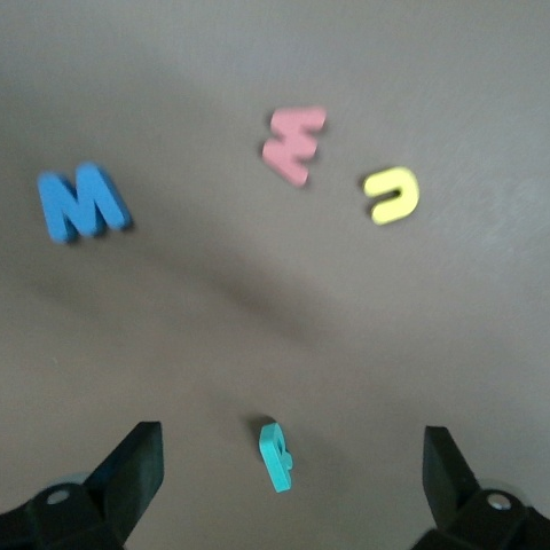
Operator: Am I, at my fingertips, closer than 7 inches to the tiny teal letter @ x=275, y=454? (Y/N)
Robot: Y
Operator: Find how much the red letter @ x=295, y=142 is above or below the end effector axis, per the wrist camera. Use inches. Roughly is fine. Just the number. Count down as positive.
Robot: -5
